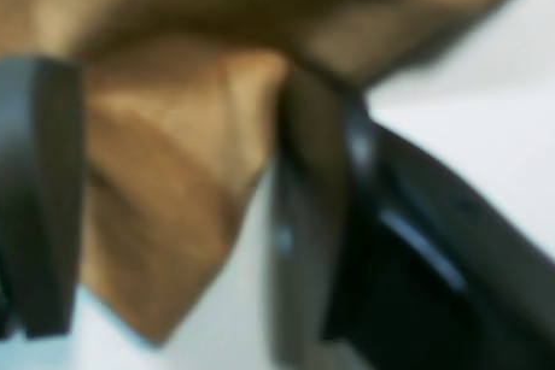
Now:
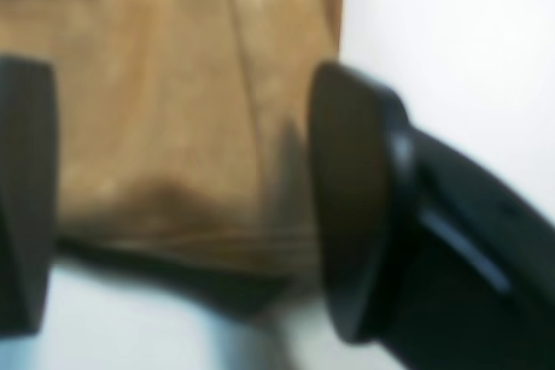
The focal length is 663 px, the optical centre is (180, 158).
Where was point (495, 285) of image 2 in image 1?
on the gripper
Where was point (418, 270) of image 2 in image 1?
on the gripper
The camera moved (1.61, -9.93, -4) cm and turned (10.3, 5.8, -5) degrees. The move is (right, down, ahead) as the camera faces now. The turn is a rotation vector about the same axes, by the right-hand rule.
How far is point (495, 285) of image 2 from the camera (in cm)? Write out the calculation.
Match in image 1: it moves with the camera, so can't triangulate
Depth ≈ 6.9 cm
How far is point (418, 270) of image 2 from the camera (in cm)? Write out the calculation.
Match in image 1: it moves with the camera, so can't triangulate
Depth ≈ 8.2 cm
